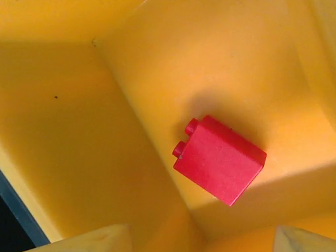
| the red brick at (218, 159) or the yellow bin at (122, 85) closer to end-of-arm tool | the red brick |
